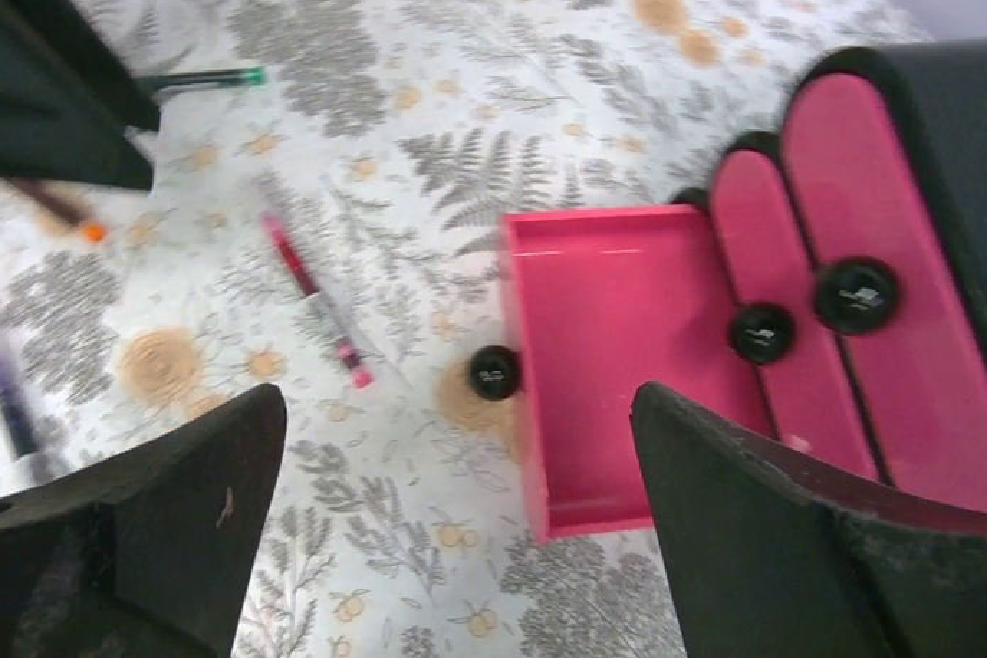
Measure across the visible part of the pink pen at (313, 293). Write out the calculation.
Physical size ~ 11.7 cm
Endpoints: (266, 212), (366, 385)
Size in pixels = sqrt((366 - 266)**2 + (385 - 212)**2) = 200 px
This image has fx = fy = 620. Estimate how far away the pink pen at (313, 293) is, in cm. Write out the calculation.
Depth = focal length * physical size / size in pixels = 620 * 11.7 / 200 = 36.3 cm
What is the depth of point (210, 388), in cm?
33.3
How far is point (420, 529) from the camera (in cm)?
33.0
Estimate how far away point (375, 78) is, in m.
0.397
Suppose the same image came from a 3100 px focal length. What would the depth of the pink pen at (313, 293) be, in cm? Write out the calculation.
Depth = focal length * physical size / size in pixels = 3100 * 11.7 / 200 = 181.3 cm
